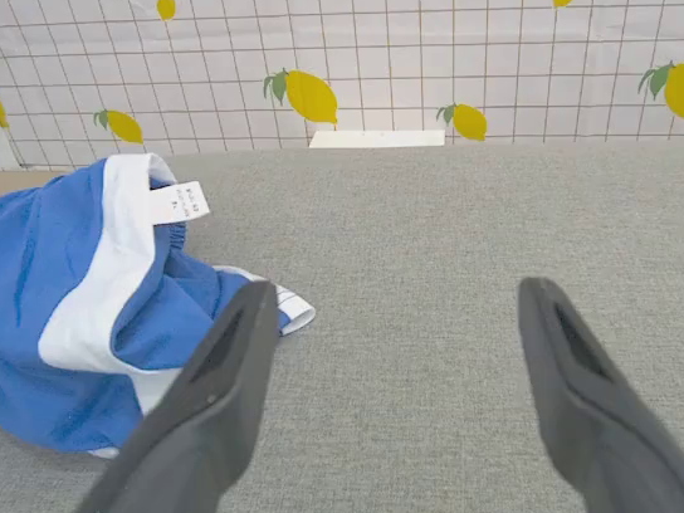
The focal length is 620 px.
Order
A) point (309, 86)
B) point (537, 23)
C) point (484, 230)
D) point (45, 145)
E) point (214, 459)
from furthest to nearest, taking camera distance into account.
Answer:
point (45, 145)
point (309, 86)
point (537, 23)
point (484, 230)
point (214, 459)

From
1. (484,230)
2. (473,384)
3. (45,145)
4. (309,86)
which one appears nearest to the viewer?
(473,384)

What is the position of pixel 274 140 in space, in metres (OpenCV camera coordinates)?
(-0.115, -0.202, 1.061)

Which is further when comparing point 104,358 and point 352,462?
point 352,462

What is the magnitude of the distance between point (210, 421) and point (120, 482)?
1.3cm

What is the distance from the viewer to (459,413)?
26.8 cm

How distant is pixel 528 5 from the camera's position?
0.87m

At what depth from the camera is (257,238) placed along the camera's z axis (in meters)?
0.40

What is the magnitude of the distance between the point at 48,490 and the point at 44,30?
0.94m

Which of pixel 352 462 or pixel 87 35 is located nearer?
pixel 352 462

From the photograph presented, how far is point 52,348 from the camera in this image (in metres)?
0.24

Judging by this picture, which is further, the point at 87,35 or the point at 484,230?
the point at 87,35

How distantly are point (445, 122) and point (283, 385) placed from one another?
784mm

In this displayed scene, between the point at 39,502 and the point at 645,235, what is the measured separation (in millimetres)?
342

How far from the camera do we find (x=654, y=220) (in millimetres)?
366

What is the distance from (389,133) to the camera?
1012 millimetres

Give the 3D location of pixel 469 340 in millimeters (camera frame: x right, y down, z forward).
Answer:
(63, 41, 300)

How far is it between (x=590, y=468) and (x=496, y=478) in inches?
7.02

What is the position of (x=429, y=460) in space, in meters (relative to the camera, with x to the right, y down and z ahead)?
(0.036, 0.085, 0.252)

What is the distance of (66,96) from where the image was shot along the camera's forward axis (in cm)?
106.8

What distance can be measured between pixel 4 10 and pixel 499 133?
821mm

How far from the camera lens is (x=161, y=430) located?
0.251 ft

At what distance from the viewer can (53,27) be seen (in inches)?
39.14
